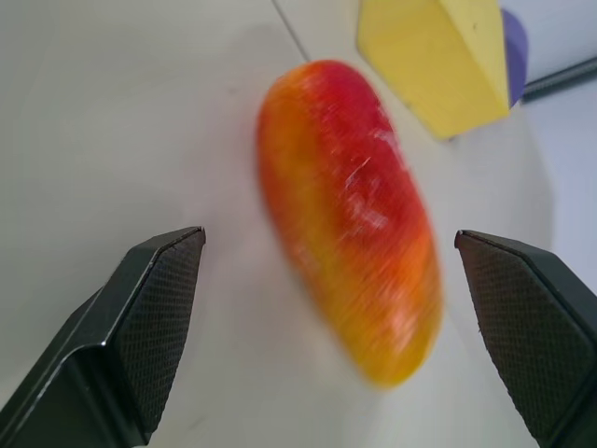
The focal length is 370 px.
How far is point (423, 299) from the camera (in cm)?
12.8
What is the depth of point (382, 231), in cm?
11.9
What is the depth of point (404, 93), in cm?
24.3
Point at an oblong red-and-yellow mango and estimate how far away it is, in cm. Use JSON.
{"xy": [359, 214], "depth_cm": 11.6}
